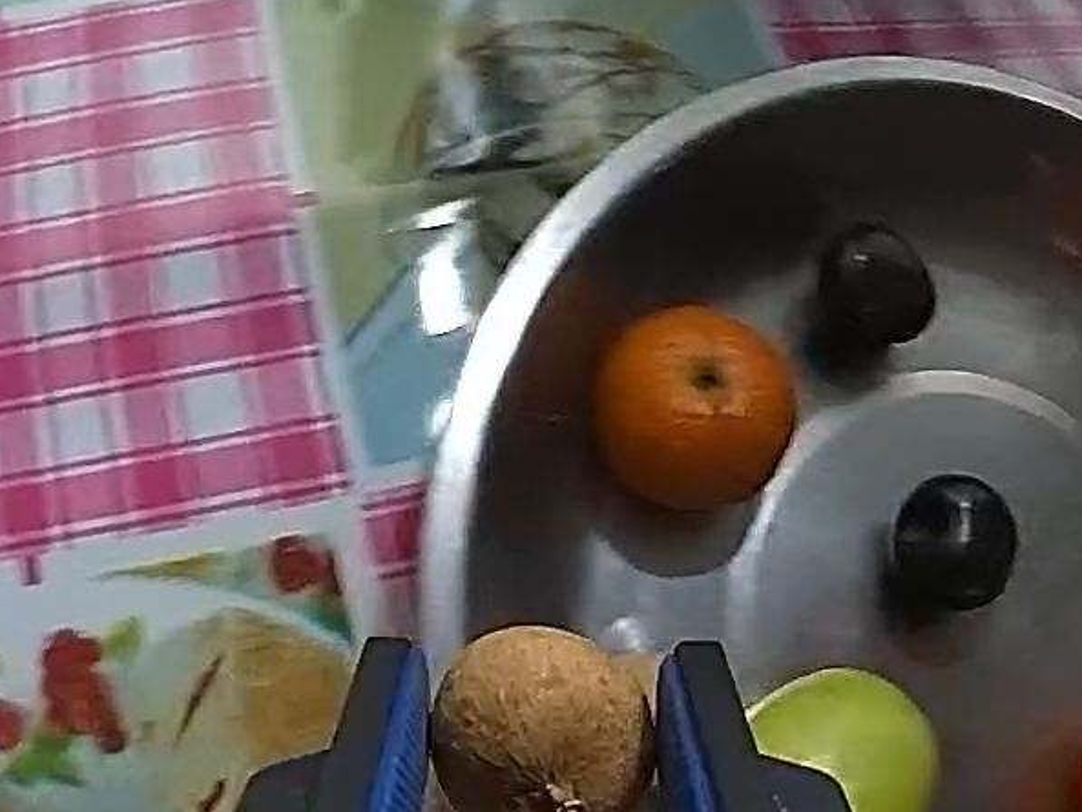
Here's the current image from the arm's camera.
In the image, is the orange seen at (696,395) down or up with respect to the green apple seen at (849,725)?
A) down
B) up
B) up
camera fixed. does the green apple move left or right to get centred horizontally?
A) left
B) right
A) left
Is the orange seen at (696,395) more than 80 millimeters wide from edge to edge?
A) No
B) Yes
A) No
